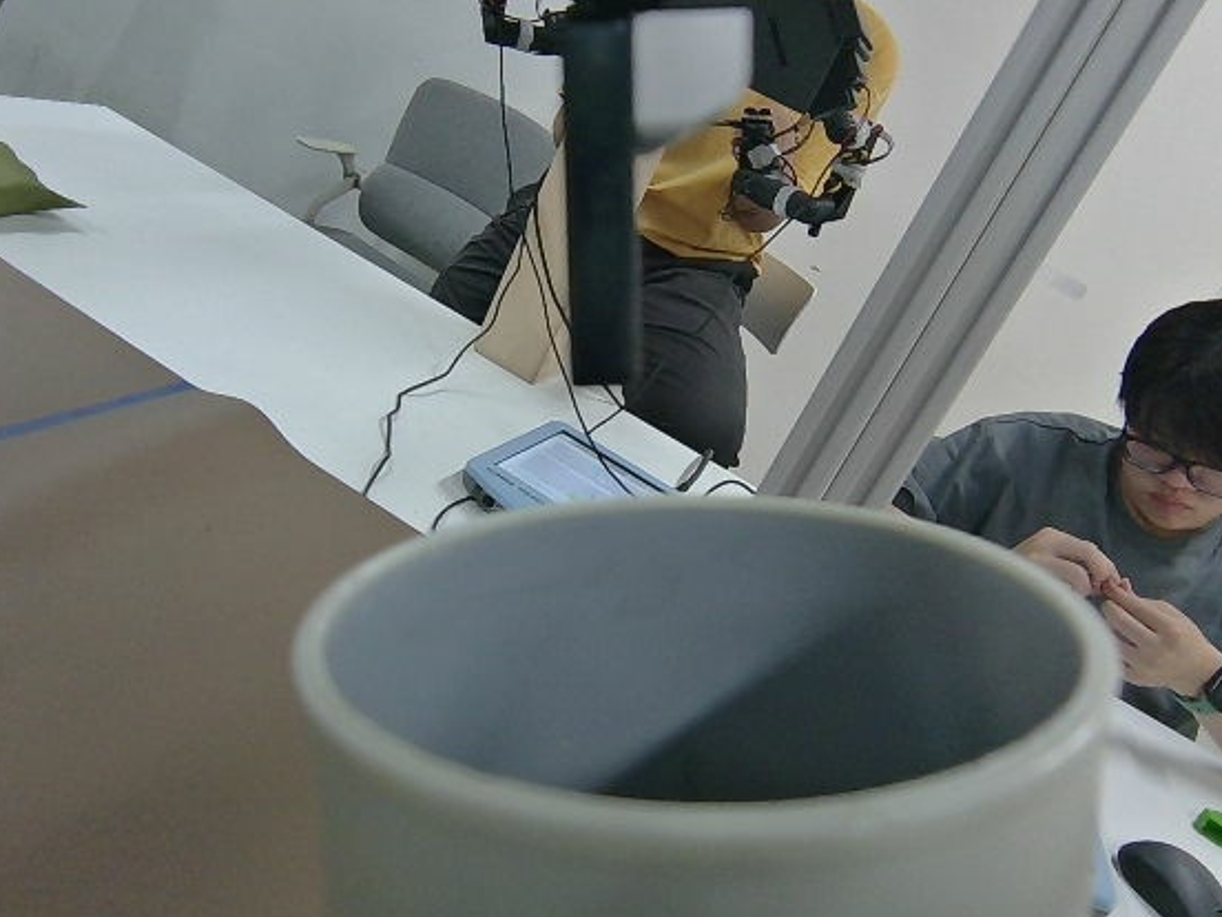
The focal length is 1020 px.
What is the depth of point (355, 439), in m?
0.954
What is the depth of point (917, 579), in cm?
13.0
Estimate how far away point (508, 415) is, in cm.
115.5
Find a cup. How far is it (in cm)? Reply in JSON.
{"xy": [647, 718], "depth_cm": 14.6}
